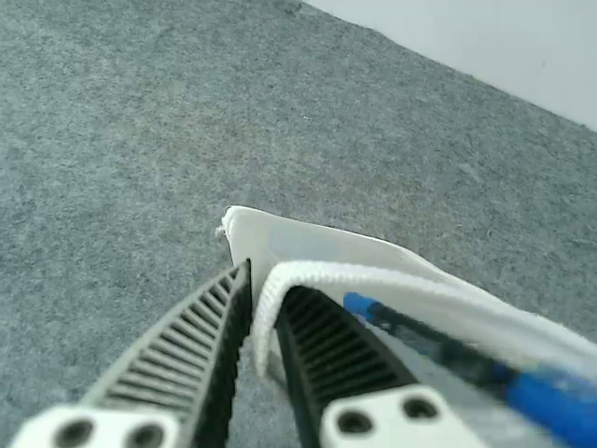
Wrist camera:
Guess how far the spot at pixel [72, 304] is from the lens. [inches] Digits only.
10.5

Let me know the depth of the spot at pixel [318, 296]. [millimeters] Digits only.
117

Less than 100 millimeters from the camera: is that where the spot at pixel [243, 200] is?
no

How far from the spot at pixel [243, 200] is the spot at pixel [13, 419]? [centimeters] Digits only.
19.2

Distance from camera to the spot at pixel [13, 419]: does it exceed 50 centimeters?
no

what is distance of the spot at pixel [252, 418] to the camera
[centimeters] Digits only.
24.9

